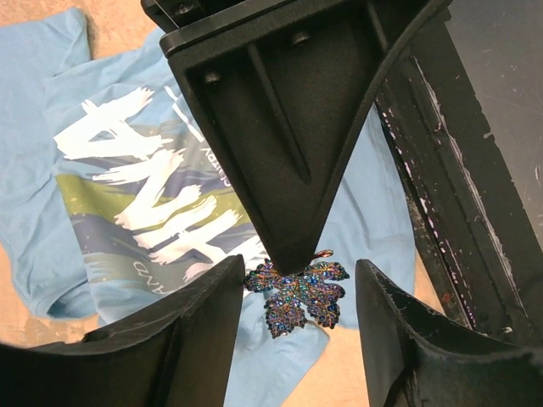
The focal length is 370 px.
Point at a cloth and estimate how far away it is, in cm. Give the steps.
Position in the image: (12, 55)
Edges: (21, 24), (25, 304)
Apparent span = √((25 - 21)² + (304 - 24)²) = 280 px
Actual span ≈ 31.5 cm
Depth = focal length · actual span / apparent span = 370 · 31.5 / 280 = 41.6 cm
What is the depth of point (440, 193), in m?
0.431
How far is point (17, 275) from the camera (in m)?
0.393
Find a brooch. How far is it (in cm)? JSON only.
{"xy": [304, 288], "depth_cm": 14.6}
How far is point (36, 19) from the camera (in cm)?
41.6
